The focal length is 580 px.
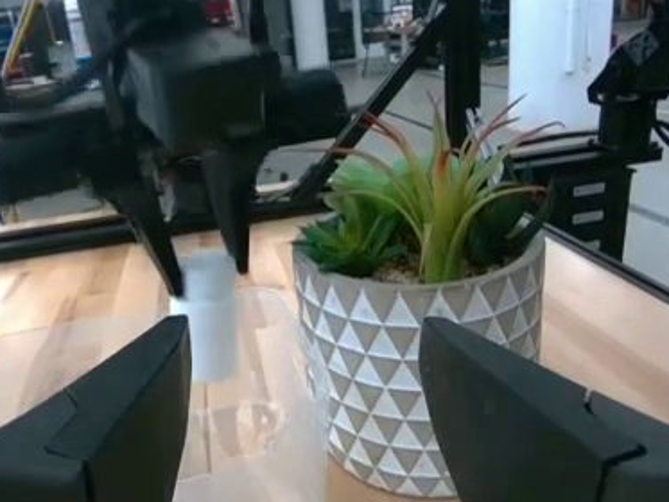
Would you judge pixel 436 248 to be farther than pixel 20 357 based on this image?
No

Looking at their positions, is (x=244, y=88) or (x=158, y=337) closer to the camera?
(x=158, y=337)

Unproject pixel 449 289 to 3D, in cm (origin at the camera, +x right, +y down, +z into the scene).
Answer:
(5.2, 1.8, 27.8)

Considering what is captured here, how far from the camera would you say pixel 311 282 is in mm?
304

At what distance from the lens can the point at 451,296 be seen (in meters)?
0.280

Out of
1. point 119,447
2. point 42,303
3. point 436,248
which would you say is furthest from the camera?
point 42,303

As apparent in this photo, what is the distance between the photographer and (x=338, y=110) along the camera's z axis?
0.314 meters

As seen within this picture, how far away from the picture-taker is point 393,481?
0.327 metres

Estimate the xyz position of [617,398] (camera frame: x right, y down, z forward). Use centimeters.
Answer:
(18.3, 9.7, 40.9)

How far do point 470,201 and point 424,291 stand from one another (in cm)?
4.9

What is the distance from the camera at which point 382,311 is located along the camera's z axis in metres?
0.285

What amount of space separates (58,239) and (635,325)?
649 millimetres

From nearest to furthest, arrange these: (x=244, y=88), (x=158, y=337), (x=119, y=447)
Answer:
(x=119, y=447), (x=158, y=337), (x=244, y=88)

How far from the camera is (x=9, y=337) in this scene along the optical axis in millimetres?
484

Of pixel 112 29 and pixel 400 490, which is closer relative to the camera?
pixel 112 29

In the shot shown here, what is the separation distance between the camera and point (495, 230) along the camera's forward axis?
30.0cm

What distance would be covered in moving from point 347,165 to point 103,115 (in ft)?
0.442

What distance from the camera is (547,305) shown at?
1.718 feet

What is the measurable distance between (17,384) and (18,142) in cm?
26.4

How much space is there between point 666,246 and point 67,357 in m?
2.576

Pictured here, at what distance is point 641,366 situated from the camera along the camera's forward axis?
1.441 feet

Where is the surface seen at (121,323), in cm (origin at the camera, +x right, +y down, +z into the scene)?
(-19.2, 6.5, 50.2)
